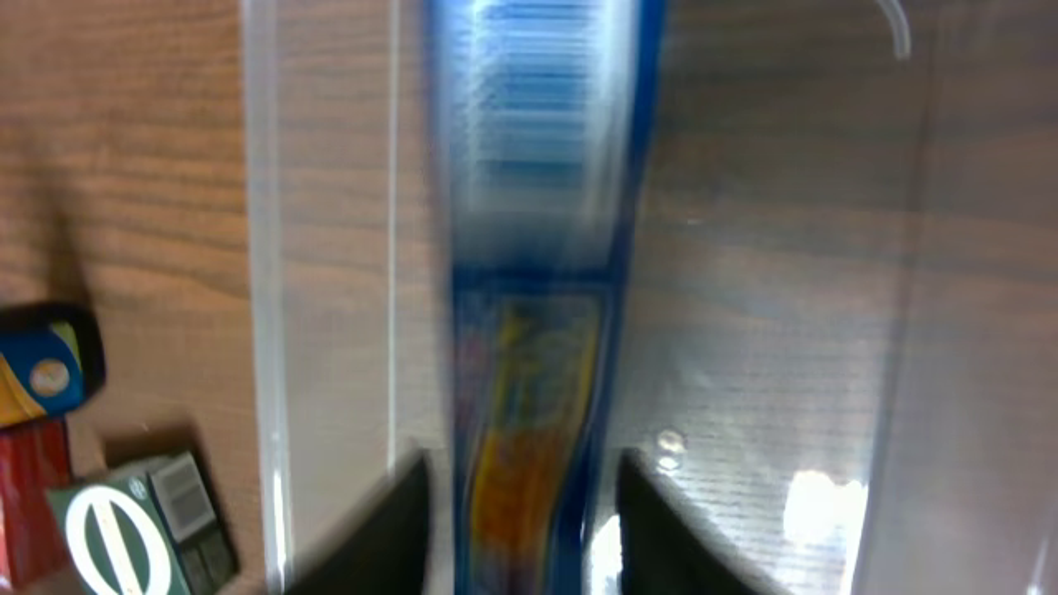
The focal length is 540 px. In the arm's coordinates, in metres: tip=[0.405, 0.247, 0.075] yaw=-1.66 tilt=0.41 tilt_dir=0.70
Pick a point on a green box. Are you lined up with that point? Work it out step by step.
Green box: at (149, 544)
Where the gripper would land: (601, 369)
Gap right in the image ≈ -0.177 m
Gap up in the image ≈ -0.083 m
Image right, in the arm's axes = (cos(yaw), sin(yaw)) = (cos(-1.66), sin(-1.66)) = (-0.089, -0.996)
Image up, in the arm's axes = (-sin(yaw), cos(yaw)) = (0.996, -0.089)
Move = gap right × image right + gap up × image up = -0.177 × (-0.089, -0.996) + (-0.083) × (0.996, -0.089) = (-0.067, 0.184) m
Goal = tip + move = (0.405, 0.247) + (-0.067, 0.184) = (0.338, 0.431) m
Distance to move = √((-0.067)² + 0.184²) = 0.196 m
Lined up (within 0.02 m)? 0.196 ≥ 0.02, so no
